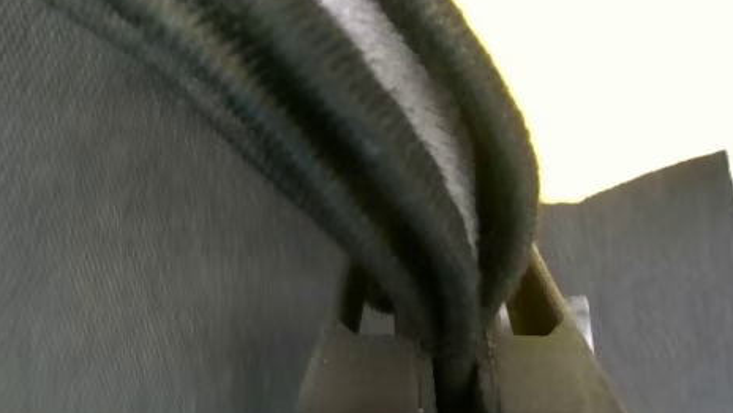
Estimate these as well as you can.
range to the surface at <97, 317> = 130 millimeters.
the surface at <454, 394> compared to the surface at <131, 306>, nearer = The surface at <454, 394>.
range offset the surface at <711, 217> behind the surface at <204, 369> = 79 millimeters.
